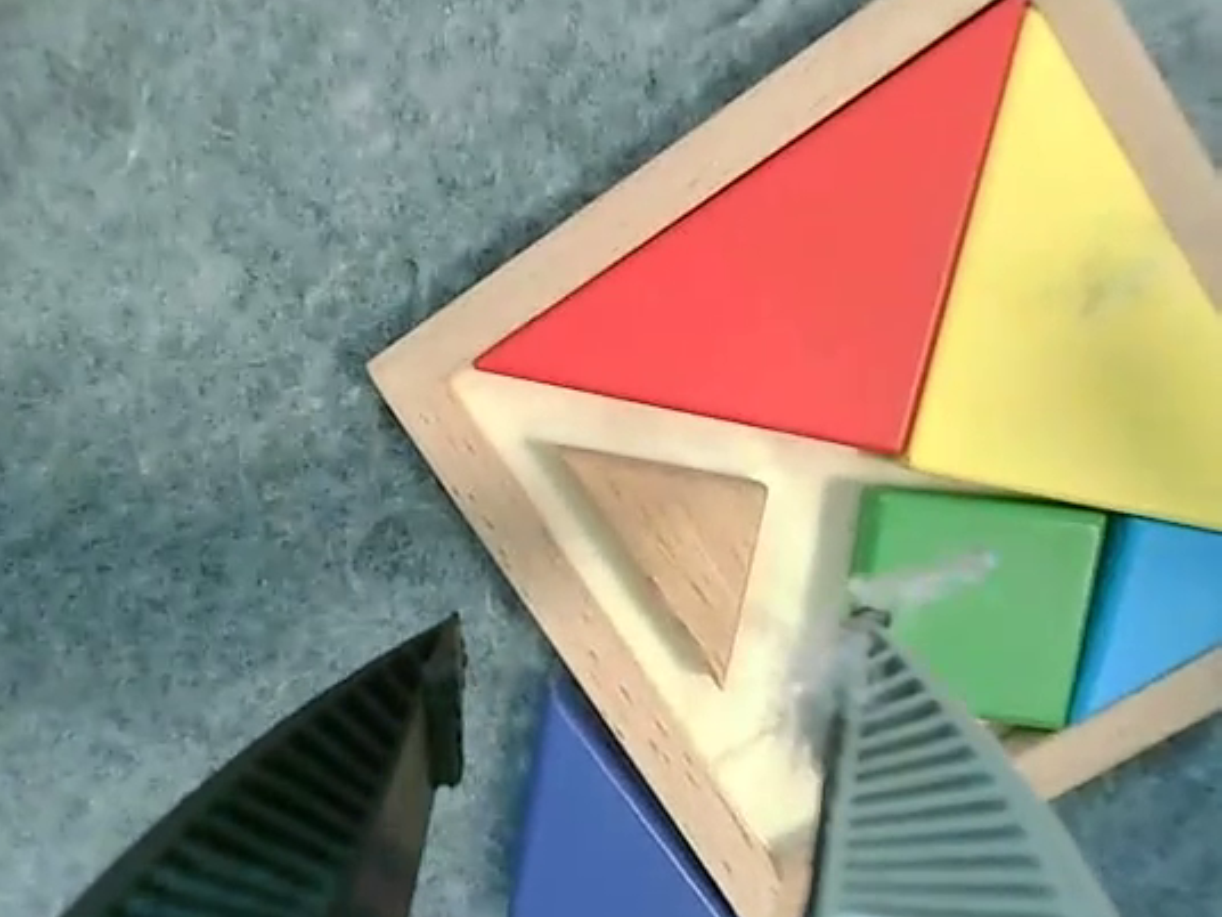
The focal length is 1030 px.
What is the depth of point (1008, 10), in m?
0.149
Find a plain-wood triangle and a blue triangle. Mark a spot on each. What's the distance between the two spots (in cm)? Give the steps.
Plain-wood triangle: pixel (678, 544), depth ≈ 17.1 cm
Blue triangle: pixel (618, 854), depth ≈ 17.5 cm
Gap in the image plane ≈ 5.3 cm
Depth gap = 17.5 - 17.1 = 0.4 cm
Straight-line distance = √(gap in the image plane² + depth gap²) = √(5.3² + 0.4²) = 5.3 cm
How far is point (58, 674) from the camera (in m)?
0.190
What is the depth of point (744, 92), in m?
0.154
